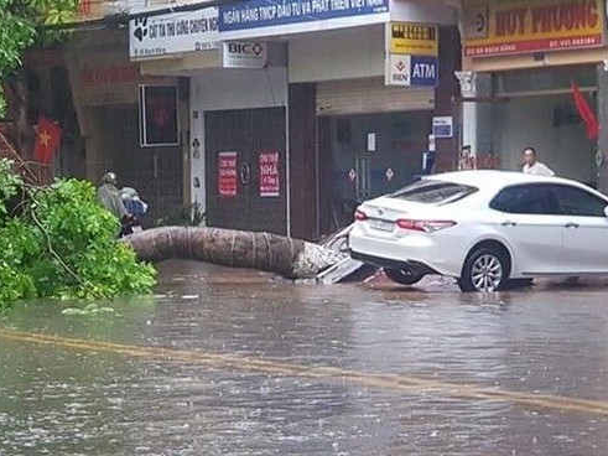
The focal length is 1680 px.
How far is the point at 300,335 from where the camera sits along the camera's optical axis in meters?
15.5

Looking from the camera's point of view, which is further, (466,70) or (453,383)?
(466,70)

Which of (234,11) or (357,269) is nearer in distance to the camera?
(357,269)

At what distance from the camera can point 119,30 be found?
35517 millimetres

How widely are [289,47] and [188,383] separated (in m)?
21.3

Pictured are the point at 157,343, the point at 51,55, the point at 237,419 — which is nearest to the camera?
the point at 237,419

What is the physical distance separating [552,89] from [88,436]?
19.1 metres

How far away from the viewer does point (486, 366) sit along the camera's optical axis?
12.8m

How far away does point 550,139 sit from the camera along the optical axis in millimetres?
28641

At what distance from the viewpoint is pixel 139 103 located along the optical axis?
120 ft

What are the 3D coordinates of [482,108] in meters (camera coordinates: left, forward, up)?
(-3.04, 28.73, 2.04)

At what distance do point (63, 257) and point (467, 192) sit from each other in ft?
17.2

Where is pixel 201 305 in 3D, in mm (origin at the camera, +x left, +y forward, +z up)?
(1201, 19683, -904)

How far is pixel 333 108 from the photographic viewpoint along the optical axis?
3231 centimetres

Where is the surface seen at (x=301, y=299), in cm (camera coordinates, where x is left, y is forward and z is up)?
(3, 2063, -87)

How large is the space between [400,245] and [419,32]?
304 inches

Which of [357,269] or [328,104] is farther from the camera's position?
[328,104]

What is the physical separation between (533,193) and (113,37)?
16867mm

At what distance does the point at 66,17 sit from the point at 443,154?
7214 millimetres

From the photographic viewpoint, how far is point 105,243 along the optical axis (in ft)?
66.6

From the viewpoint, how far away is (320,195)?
3297cm

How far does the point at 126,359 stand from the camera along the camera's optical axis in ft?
44.6

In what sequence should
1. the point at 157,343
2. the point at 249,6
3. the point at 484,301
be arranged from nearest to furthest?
the point at 157,343
the point at 484,301
the point at 249,6
